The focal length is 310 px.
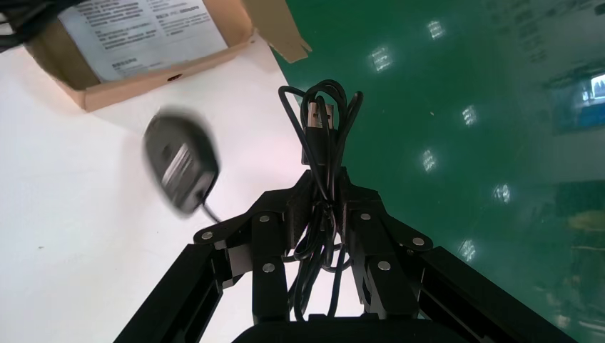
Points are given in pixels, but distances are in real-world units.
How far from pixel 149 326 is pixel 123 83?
265mm

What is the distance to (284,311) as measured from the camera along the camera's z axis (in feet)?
0.24

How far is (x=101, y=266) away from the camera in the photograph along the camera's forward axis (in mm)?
289

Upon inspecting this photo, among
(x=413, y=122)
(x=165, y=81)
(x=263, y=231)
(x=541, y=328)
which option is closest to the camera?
(x=541, y=328)

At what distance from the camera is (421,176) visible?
59.7cm

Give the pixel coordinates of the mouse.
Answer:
(179,161)

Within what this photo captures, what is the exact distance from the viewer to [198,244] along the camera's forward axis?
0.10 meters

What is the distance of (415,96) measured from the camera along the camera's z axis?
59.9 centimetres

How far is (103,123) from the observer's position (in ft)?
0.99

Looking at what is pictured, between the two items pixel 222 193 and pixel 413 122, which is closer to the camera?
pixel 222 193

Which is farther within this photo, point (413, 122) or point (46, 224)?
point (413, 122)

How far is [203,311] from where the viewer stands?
88 mm

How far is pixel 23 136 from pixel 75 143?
0.04m

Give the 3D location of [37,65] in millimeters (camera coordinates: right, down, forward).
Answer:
(-240, -98, 277)

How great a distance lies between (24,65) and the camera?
272 millimetres

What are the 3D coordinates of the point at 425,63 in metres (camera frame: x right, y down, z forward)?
(0.238, -0.219, 0.608)

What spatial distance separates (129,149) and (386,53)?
1.529ft

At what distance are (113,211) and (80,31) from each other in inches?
6.91
